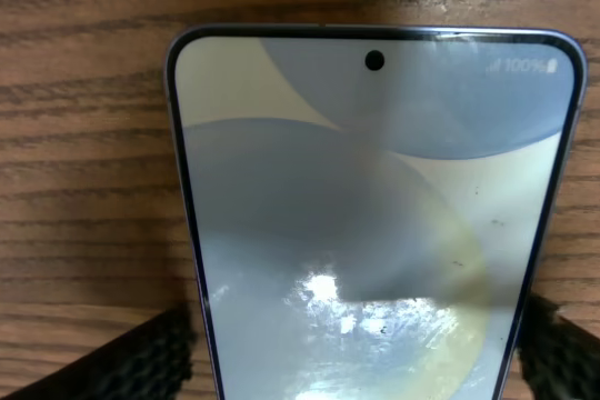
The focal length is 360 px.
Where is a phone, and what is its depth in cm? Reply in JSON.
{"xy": [373, 138], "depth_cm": 7.1}
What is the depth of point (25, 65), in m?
0.073
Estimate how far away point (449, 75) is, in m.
0.067
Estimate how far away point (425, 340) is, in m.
0.091
